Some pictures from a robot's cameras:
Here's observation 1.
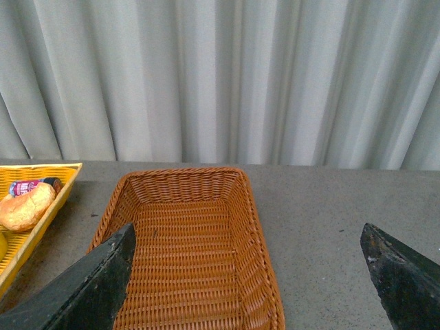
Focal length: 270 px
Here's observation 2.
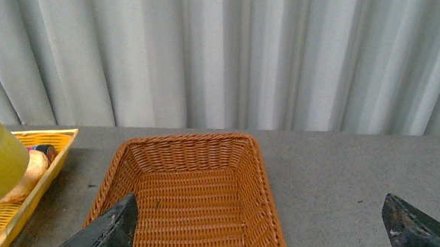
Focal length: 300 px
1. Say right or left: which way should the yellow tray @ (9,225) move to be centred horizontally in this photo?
Right.
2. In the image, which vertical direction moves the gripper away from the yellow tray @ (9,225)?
Up.
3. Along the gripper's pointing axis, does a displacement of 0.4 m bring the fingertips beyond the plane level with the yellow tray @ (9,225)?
Yes.
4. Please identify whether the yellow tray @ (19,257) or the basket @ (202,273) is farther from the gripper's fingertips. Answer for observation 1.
The yellow tray.
